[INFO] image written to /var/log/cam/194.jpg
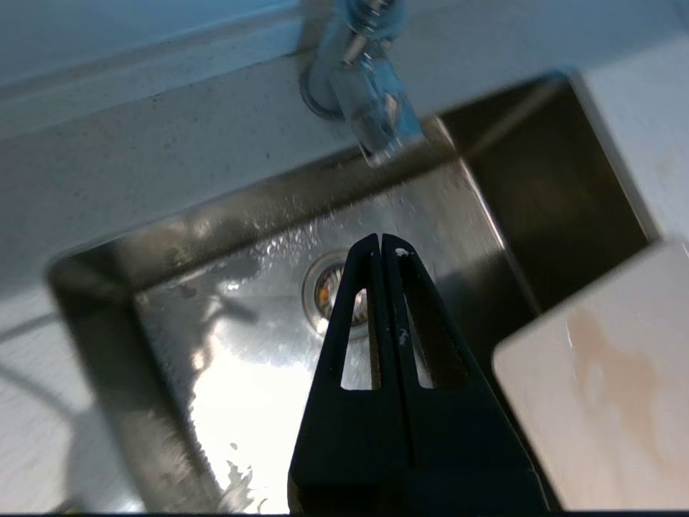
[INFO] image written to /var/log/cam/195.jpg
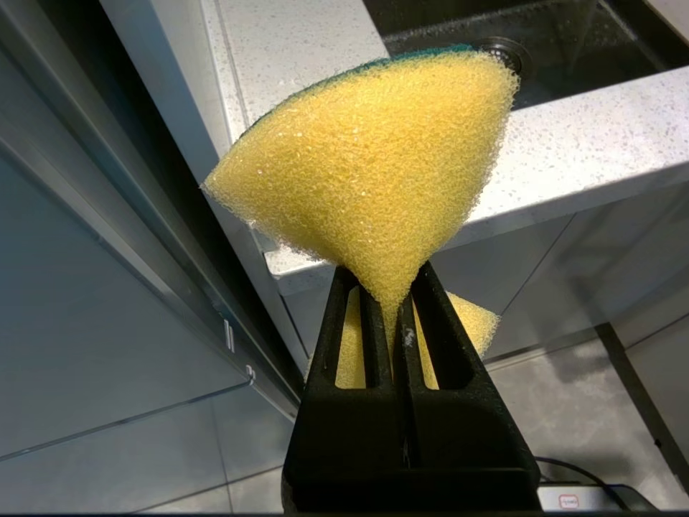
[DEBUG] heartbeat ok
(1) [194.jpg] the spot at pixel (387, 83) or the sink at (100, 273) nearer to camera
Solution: the spot at pixel (387, 83)
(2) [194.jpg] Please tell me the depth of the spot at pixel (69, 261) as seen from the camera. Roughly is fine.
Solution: 14 in
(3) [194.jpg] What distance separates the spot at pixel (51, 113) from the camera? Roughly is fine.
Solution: 13 in
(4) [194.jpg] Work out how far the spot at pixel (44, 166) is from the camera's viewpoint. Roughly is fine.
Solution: 14 in
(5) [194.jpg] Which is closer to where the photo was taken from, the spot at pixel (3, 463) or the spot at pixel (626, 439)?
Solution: the spot at pixel (3, 463)
